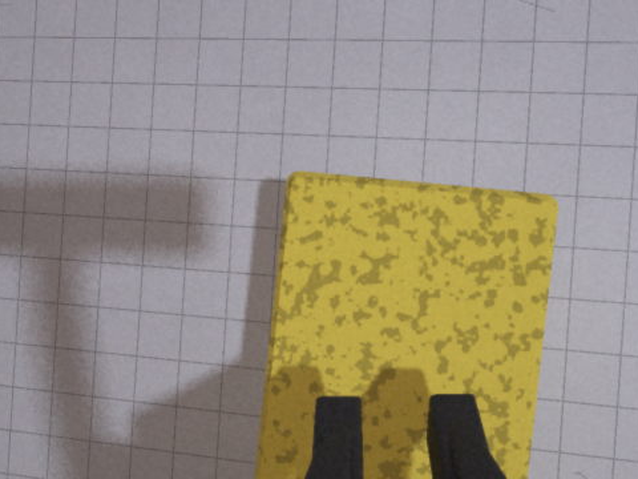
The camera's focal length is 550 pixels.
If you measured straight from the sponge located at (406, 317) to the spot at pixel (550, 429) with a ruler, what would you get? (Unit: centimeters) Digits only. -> 6.0
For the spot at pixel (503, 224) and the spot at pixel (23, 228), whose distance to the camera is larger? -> spot at pixel (23, 228)
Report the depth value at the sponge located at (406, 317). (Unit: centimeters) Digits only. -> 13.3
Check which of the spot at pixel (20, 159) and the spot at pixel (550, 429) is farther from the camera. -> spot at pixel (20, 159)
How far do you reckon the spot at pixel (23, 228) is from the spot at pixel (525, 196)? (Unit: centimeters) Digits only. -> 16.0
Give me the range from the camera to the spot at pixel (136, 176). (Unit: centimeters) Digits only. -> 18.1
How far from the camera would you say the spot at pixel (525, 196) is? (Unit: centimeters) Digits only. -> 12.8
